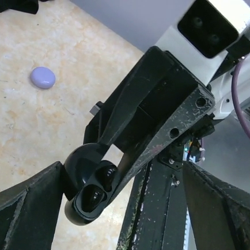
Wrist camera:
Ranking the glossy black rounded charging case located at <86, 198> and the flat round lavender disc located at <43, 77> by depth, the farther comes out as the flat round lavender disc.
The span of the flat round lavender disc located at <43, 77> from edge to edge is 5.0 cm.
